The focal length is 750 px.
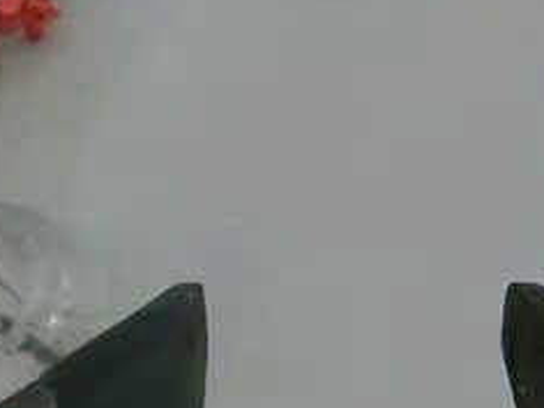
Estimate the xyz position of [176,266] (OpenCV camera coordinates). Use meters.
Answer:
(-0.037, 0.024, 0.288)

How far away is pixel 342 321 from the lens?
272 mm

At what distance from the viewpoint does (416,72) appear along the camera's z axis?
0.33 m

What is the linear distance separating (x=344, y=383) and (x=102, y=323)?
0.300 feet

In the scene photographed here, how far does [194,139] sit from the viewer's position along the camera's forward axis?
31.9cm

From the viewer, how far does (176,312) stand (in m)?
0.10

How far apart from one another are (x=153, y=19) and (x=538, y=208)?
0.20 m

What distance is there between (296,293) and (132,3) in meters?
0.17

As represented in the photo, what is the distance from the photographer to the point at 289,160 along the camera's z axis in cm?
31.0

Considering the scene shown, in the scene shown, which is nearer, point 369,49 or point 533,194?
point 533,194

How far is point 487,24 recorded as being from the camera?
0.34 m

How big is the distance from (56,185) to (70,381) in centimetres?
24.8

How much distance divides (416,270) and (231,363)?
0.08 m

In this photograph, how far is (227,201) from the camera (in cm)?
30.2

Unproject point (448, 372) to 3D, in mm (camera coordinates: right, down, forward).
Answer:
(61, 59, 260)

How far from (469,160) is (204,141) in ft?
0.36

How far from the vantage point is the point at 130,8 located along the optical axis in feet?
1.19

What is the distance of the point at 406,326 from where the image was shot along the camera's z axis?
26.9cm

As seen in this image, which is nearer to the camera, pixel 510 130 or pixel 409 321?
pixel 409 321

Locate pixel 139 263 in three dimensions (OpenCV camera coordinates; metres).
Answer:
(-0.051, 0.023, 0.290)

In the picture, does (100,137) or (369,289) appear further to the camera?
(100,137)
